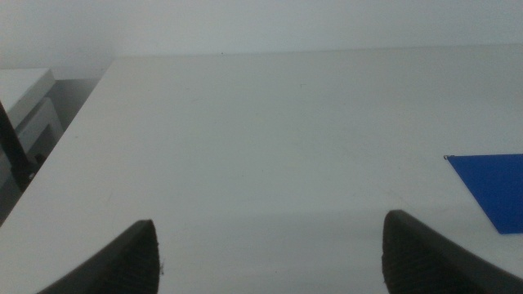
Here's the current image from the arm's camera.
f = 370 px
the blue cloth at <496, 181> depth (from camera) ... 341 mm
